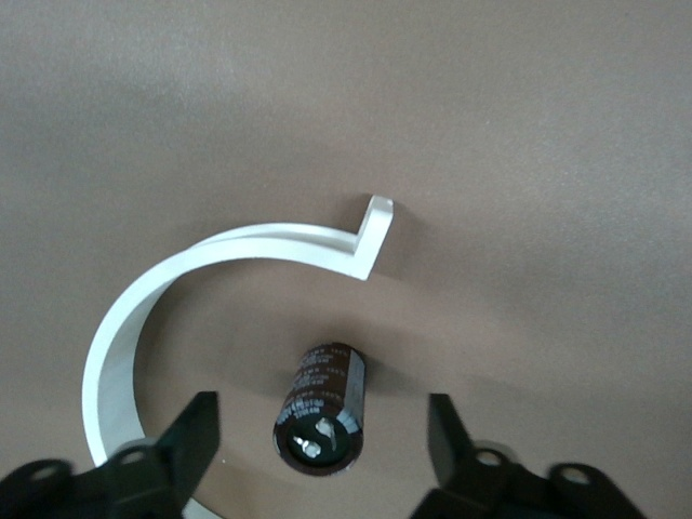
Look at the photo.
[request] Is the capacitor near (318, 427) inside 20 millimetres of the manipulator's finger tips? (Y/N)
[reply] N
